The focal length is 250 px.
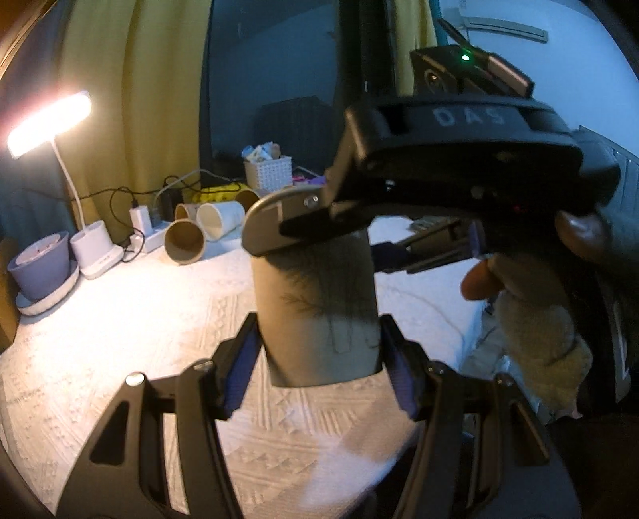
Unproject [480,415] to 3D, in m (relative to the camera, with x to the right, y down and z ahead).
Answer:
(0.055, 0.053, 0.056)

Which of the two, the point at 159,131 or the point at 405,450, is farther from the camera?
the point at 159,131

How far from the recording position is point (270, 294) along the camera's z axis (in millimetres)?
97

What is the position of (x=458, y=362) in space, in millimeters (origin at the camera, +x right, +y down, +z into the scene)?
(134, 99, 189)

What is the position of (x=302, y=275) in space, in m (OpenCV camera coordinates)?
(-0.006, 0.006, 0.094)

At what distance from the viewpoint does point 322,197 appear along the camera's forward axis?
7.9 cm

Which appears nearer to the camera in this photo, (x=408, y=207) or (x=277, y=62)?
(x=408, y=207)

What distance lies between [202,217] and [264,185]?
0.626 feet

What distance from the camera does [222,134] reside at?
1.915 feet

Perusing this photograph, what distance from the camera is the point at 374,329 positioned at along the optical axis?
0.10 metres

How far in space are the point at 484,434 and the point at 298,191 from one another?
0.347ft

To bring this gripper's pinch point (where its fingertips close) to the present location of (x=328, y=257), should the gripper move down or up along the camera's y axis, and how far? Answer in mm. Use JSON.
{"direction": "up", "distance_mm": 35}

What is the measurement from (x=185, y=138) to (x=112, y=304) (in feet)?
1.24

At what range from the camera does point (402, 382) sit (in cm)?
7.5

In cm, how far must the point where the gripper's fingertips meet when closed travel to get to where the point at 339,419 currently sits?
8.7

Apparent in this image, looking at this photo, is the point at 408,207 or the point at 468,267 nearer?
the point at 408,207

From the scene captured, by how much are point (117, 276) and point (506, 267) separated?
0.48 metres

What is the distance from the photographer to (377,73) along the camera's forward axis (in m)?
0.90

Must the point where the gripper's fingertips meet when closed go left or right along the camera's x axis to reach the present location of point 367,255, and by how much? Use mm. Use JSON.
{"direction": "right", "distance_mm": 22}

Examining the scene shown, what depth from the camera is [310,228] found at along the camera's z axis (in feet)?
0.28

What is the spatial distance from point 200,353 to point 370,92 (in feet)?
3.92

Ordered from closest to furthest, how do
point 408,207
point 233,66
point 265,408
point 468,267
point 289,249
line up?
point 408,207
point 289,249
point 265,408
point 468,267
point 233,66

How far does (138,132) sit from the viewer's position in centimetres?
34.6

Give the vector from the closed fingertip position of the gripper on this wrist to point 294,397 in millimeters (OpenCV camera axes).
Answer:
(-18, 74, 37)

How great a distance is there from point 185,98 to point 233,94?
0.23m

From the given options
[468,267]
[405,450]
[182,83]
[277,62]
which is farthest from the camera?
[277,62]

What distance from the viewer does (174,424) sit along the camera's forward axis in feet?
0.43
